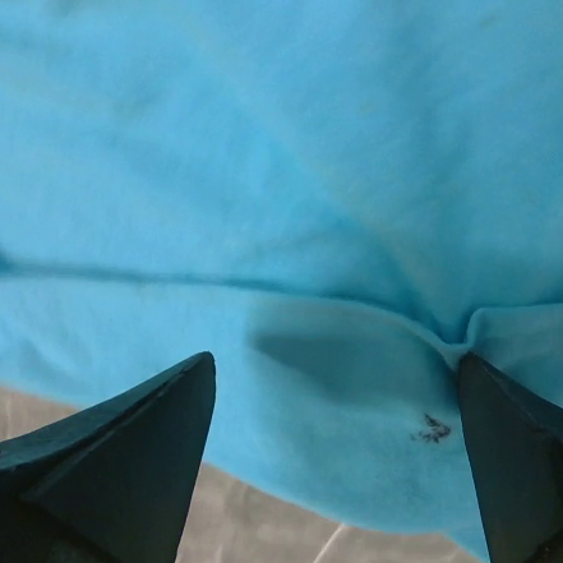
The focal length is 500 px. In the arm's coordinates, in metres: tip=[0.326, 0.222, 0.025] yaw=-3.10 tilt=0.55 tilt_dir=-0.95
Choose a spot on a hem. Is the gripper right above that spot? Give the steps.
Hem: at (318, 423)
Spot straight below the gripper: (345, 350)
Gap right in the picture ≈ -0.009 m
Gap up in the picture ≈ -0.030 m
Picture right, in the arm's axes = (cos(yaw), sin(yaw)) = (cos(-3.10), sin(-3.10)) = (-0.999, -0.042)
Picture up, in the arm's axes = (-sin(yaw), cos(yaw)) = (0.042, -0.999)
Move = gap right · picture right + gap up · picture up = -0.009 · (-0.999, -0.042) + (-0.030) · (0.042, -0.999) = (0.008, 0.030) m
Goal = tip + move = (0.326, 0.222) + (0.008, 0.030) = (0.334, 0.252) m
Length of the move = √(0.008² + 0.030²) = 0.031 m
Lined up (within 0.02 m)? 0.031 ≥ 0.02, so no
